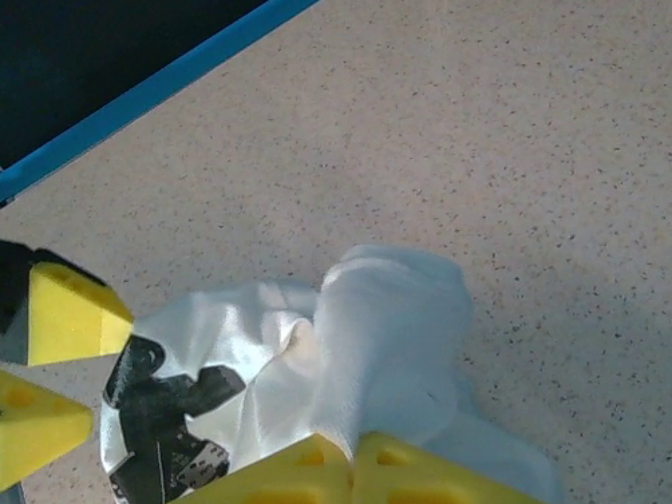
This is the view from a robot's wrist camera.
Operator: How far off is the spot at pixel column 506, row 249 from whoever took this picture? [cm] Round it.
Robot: about 39 centimetres
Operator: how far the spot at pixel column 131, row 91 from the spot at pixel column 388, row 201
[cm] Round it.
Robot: about 39 centimetres
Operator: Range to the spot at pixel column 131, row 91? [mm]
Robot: about 649 millimetres
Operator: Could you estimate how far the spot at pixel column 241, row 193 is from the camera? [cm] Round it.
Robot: about 49 centimetres
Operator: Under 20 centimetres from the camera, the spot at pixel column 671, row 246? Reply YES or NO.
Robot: NO
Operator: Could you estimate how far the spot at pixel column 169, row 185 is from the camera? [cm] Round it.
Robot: about 52 centimetres
